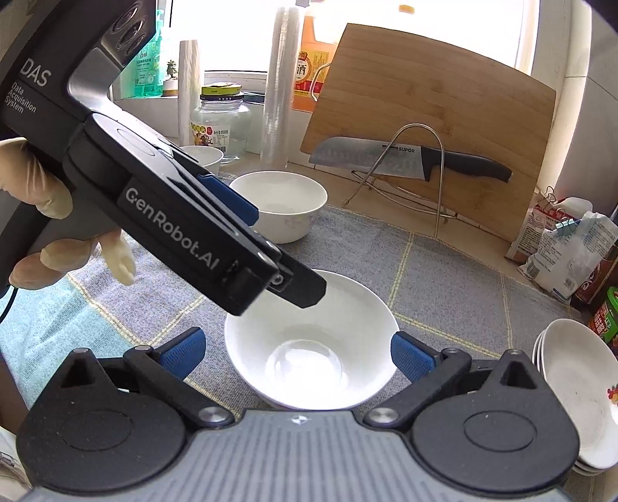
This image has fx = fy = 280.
How far into the scene is the spot at (120, 184), counting from the camera?
7.2 cm

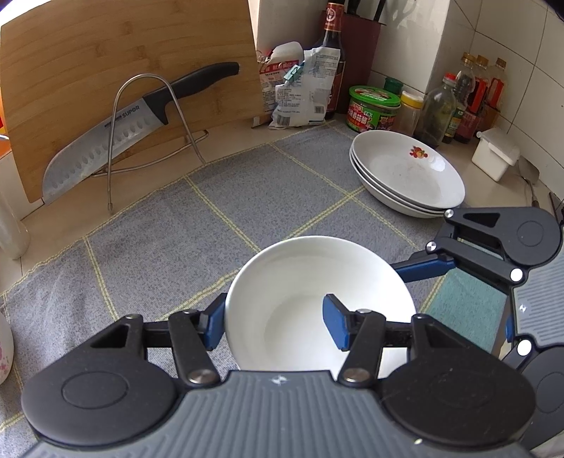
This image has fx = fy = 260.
How far into the scene is the spot at (314, 233), counting from the camera?
29.0 cm

